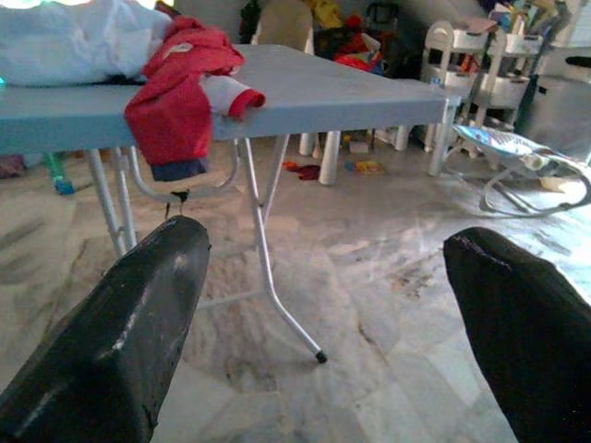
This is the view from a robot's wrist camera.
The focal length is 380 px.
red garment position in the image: (175, 102)
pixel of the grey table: (351, 92)
